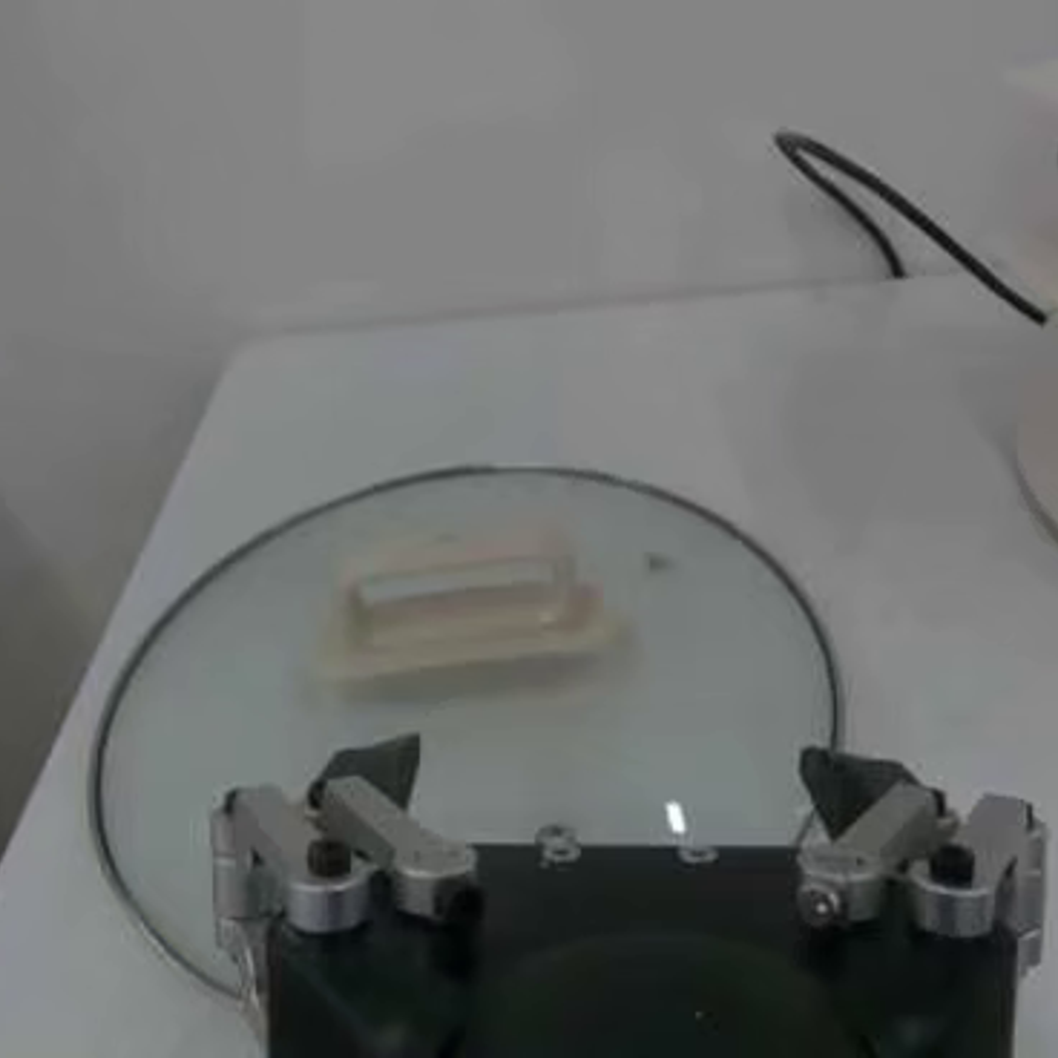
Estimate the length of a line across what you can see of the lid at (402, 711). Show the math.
Physical size ≈ 28.0 cm
Edge pixels: (90, 794), (805, 606)
Size in the image = √((805 - 90)² + (794 - 606)²) = 739 px
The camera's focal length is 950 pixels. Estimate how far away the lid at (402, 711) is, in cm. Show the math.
Distance from the camera = focal length × physical size / size in the image = 950 × 28.0 / 739 = 36.0 cm
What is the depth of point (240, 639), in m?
0.391
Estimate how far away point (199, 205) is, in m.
0.569
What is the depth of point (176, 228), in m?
0.575
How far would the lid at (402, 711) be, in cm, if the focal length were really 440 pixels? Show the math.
Distance from the camera = focal length × physical size / size in the image = 440 × 28.0 / 739 = 16.7 cm
